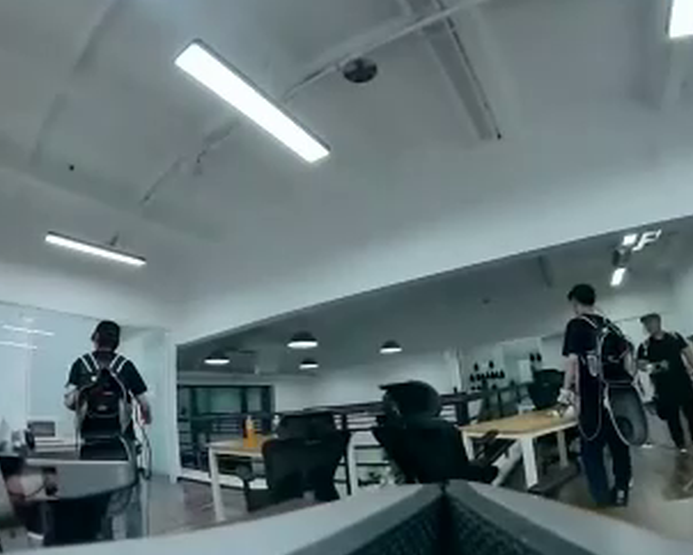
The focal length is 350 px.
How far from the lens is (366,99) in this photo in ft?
9.035

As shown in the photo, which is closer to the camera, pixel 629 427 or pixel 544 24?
pixel 629 427

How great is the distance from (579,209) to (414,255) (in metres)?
1.496

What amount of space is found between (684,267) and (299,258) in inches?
193.04

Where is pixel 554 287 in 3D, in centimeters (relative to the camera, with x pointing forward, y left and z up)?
(390.0, -265.8, -9.7)

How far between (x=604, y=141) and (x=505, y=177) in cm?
91.6

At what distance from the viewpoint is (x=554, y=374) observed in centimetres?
293.5

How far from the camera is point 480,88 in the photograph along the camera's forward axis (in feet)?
7.837

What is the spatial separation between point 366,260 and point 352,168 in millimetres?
1017

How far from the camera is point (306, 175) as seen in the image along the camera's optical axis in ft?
12.315

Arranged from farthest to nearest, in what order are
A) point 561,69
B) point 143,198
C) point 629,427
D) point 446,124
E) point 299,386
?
point 299,386, point 143,198, point 446,124, point 561,69, point 629,427

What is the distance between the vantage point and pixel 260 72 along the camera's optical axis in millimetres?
2513

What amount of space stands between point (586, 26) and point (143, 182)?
436.6 cm

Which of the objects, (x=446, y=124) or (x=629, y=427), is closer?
(x=629, y=427)

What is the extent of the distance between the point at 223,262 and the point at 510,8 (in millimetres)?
4286

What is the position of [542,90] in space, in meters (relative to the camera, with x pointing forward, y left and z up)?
(2.399, -1.532, 1.628)

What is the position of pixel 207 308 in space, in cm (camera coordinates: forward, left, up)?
(483.1, 192.1, -40.0)

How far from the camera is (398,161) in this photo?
3.463 m

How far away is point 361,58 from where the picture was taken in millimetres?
1829

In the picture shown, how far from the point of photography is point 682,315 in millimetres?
2981

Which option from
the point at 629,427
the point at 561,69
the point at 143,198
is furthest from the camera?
the point at 143,198

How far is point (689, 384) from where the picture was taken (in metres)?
2.176

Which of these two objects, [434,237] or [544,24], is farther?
[434,237]
